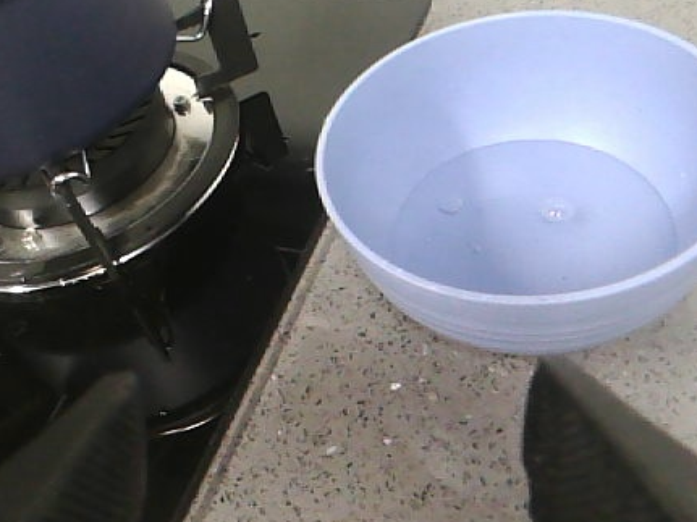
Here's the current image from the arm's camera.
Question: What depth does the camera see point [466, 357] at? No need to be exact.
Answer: 31 cm

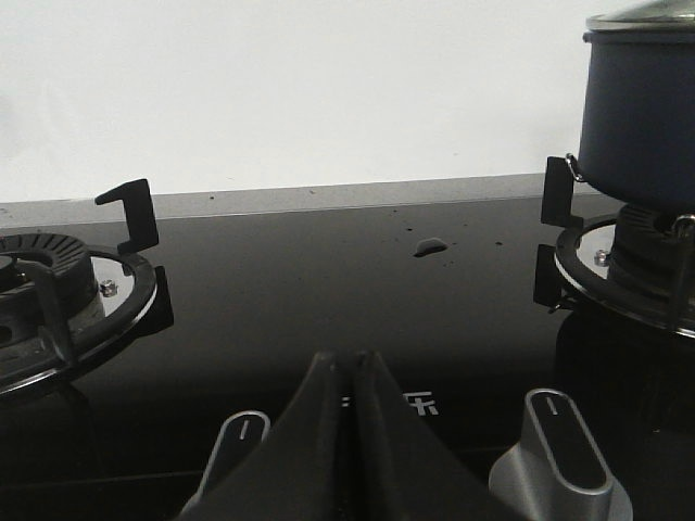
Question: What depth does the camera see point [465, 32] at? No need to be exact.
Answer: 52 cm

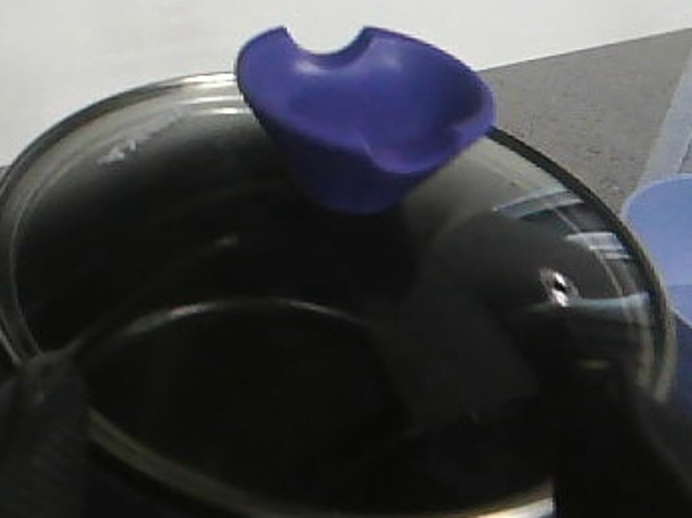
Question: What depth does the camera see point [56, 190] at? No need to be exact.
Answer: 25 cm

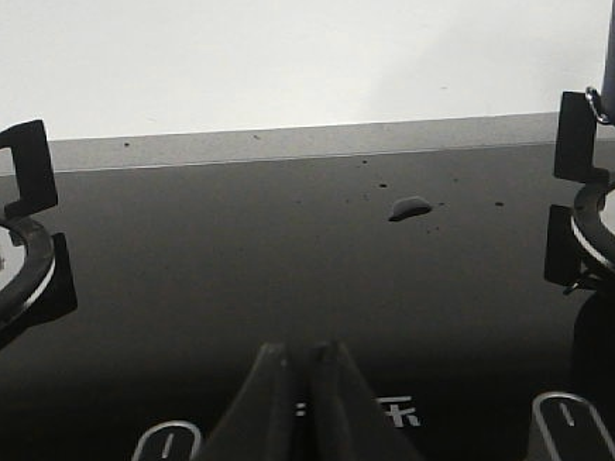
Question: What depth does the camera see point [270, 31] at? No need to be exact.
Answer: 53 cm

